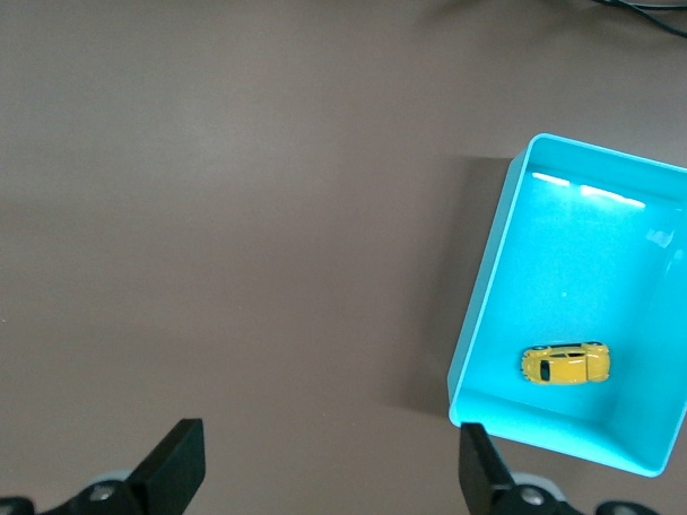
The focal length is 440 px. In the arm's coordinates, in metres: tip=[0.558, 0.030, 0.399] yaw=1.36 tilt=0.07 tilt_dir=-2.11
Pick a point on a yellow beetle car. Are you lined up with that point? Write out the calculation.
Yellow beetle car: pixel (564, 364)
Going straight down, the gripper lands at: (374, 290)
Gap right in the picture ≈ 0.231 m
Gap up in the picture ≈ -0.087 m
Picture right, in the arm's axes = (cos(yaw), sin(yaw)) = (cos(1.36), sin(1.36)) = (0.209, 0.978)
Picture up, in the arm's axes = (-sin(yaw), cos(yaw)) = (-0.978, 0.209)
Move = gap right * picture right + gap up * picture up = 0.231 * (0.209, 0.978) + (-0.087) * (-0.978, 0.209) = (0.133, 0.208) m
Goal = tip + move = (0.558, 0.030) + (0.133, 0.208) = (0.691, 0.238) m
Distance to move = sqrt(0.133^2 + 0.208^2) = 0.247 m
Lined up (within 0.02 m)? 0.247 >= 0.02, so no
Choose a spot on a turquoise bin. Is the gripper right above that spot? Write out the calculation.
Turquoise bin: pixel (485, 298)
Going straight down, the gripper lands at: (374, 290)
Gap right in the picture ≈ 0.121 m
Gap up in the picture ≈ 0.003 m
Picture right, in the arm's axes = (cos(yaw), sin(yaw)) = (cos(1.36), sin(1.36)) = (0.209, 0.978)
Picture up, in the arm's axes = (-sin(yaw), cos(yaw)) = (-0.978, 0.209)
Move = gap right * picture right + gap up * picture up = 0.121 * (0.209, 0.978) + 0.003 * (-0.978, 0.209) = (0.022, 0.119) m
Goal = tip + move = (0.558, 0.030) + (0.022, 0.119) = (0.580, 0.149) m
Distance to move = sqrt(0.022^2 + 0.119^2) = 0.121 m
Lined up (within 0.02 m)? 0.121 >= 0.02, so no
